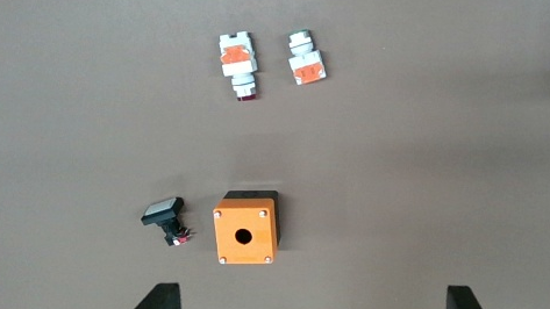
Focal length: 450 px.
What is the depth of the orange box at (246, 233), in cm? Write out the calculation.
Real size ≈ 9.5 cm
Edge pixels: (246, 191), (246, 263)
Size in the image = 263 − 191 = 72 px
Distance = focal length × real size / size in the image = 450 × 9.5 / 72 = 59.4 cm
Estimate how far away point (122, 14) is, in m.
0.57
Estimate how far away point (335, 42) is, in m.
0.57
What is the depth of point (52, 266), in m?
0.66
